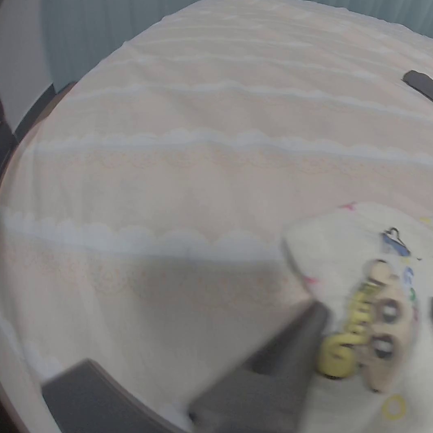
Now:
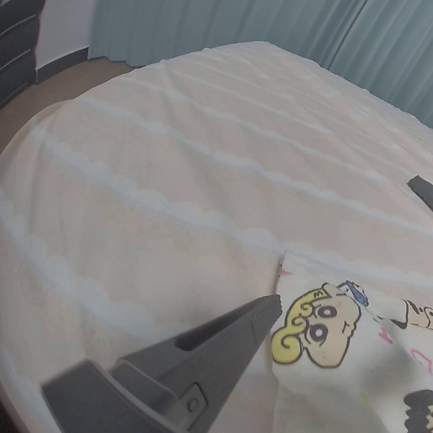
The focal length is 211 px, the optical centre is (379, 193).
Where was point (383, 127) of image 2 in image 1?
[368, 36]
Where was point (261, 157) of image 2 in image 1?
[240, 77]
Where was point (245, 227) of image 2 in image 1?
[233, 134]
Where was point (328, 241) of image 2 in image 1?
[322, 131]
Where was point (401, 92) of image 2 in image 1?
[383, 4]
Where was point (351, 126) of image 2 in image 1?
[331, 37]
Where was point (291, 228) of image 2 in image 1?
[281, 125]
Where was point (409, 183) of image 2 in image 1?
[403, 78]
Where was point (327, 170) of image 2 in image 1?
[311, 75]
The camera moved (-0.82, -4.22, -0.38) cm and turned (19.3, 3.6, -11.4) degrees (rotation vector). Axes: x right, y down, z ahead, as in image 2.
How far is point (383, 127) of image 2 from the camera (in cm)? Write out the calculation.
Same point in image 1: (368, 36)
Lens distortion: too large to triangulate
Estimated depth ≈ 53.2 cm
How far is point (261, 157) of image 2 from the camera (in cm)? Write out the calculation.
Same point in image 1: (240, 77)
Lens distortion: too large to triangulate
Estimated depth ≈ 19.9 cm
